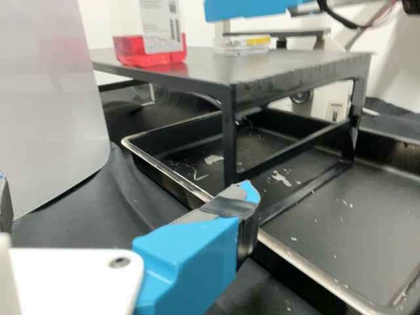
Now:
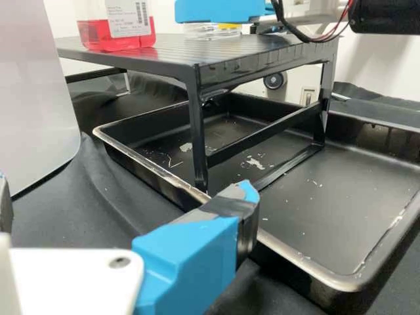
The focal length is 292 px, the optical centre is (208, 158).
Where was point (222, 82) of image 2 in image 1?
[256, 100]
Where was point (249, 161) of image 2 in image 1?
[275, 176]
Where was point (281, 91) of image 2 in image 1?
[307, 105]
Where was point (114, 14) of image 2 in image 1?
[150, 32]
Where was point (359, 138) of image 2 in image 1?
[391, 157]
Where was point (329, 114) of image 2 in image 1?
[359, 131]
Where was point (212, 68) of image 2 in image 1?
[248, 88]
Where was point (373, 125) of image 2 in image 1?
[406, 144]
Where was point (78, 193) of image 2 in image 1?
[107, 202]
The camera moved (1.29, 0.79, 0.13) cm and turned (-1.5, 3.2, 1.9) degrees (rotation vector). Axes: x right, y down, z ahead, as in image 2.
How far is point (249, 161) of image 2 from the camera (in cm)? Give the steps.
Same point in image 1: (275, 176)
Lens distortion: small
Corrected for the turn = (275, 176) rotated by (1.5, -3.2, -1.9) degrees = (258, 166)
Disparity in x = 258 - 249 = 9 px, too small to triangulate
Depth ≈ 41.0 cm
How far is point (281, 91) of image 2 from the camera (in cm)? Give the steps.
Same point in image 1: (307, 105)
Lens distortion: small
Corrected for the turn = (307, 105) rotated by (1.5, -3.2, -1.9) degrees = (288, 95)
Disparity in x = 288 - 281 = 7 px, too small to triangulate
Depth ≈ 57.6 cm
